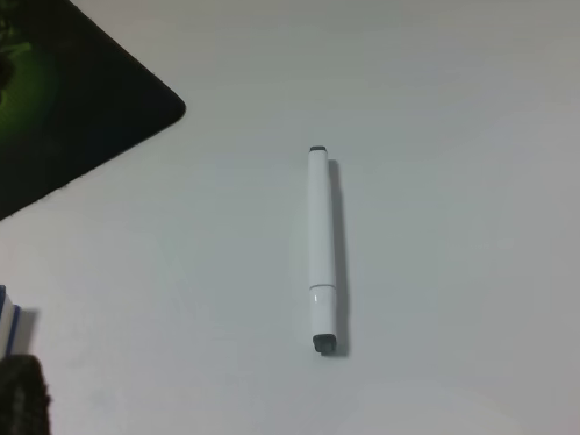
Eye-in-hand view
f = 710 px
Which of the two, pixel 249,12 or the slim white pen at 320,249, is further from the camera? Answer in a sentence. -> That's pixel 249,12.
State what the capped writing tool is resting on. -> It is resting on a plain, light-colored surface.
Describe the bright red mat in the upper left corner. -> The mat is black and green, not red.
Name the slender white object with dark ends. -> A marker or pen
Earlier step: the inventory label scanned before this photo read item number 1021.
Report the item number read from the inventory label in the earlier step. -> Item number 1021
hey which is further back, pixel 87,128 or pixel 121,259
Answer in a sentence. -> Pixel 87,128 is the farther one.
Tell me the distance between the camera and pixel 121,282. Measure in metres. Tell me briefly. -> Roughly 0.447 metres from the viewpoint.
